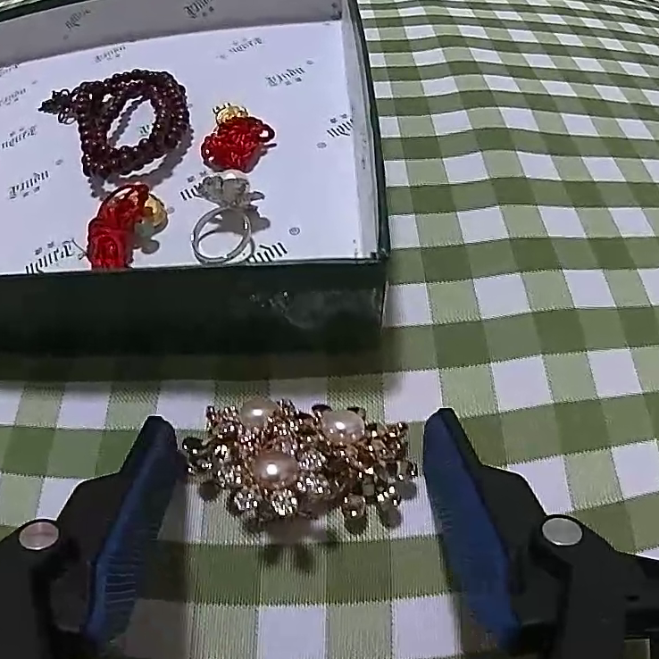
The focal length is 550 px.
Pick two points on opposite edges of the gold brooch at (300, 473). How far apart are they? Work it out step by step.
True size ≈ 2.6 cm
Edges: (299, 523), (303, 409)
Size in pixels = √((303 - 299)² + (523 - 409)²) = 114 px
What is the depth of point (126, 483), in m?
0.089
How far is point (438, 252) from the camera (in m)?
0.161
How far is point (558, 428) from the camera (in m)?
0.122
